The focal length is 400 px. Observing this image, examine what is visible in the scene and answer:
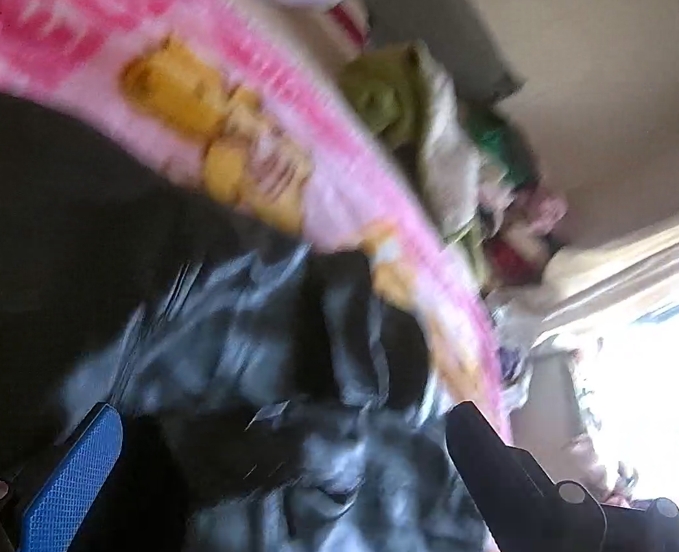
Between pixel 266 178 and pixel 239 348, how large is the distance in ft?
0.570

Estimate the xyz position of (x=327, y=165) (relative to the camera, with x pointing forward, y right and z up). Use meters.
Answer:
(0.437, -0.012, 0.123)

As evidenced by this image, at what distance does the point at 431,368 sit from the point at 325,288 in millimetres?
158

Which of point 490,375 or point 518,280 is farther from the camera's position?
point 518,280

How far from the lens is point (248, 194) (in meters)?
0.291

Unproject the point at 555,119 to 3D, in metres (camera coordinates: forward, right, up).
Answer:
(2.041, 1.337, 0.943)

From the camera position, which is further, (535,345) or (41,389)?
(535,345)

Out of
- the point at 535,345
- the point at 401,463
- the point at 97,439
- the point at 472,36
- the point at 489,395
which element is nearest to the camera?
the point at 97,439

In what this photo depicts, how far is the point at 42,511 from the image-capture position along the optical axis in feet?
0.169

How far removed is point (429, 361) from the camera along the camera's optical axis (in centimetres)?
37.1

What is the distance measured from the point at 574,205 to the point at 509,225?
2.916 feet

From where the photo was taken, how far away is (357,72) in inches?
31.04

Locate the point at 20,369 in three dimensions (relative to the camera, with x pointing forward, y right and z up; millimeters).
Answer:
(85, -90, -26)

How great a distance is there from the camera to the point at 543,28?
1664 mm

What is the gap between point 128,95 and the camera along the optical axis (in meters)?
0.212

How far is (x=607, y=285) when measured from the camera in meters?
1.686

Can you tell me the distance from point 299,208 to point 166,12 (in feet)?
0.730

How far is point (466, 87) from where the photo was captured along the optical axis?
1784 millimetres

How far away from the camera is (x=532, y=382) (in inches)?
73.19

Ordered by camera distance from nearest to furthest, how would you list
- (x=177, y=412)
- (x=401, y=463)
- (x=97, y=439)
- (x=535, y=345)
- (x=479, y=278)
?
(x=97, y=439) → (x=177, y=412) → (x=401, y=463) → (x=479, y=278) → (x=535, y=345)

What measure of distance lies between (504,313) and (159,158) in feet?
6.239

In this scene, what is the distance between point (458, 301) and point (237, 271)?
25.27 inches
